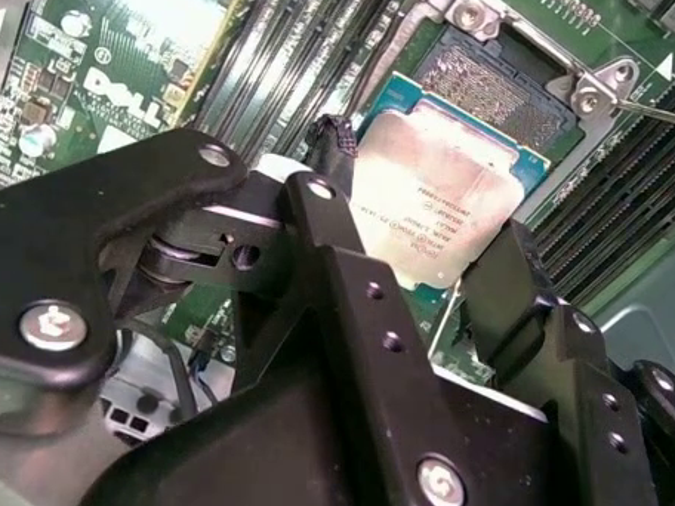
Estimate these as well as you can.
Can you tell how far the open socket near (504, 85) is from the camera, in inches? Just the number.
7.1
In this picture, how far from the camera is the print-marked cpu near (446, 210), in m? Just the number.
0.150
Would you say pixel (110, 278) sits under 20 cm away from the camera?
Yes.
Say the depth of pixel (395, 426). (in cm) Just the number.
6.7
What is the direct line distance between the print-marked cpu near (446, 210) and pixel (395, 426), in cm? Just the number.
9.1
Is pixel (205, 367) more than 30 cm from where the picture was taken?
No.
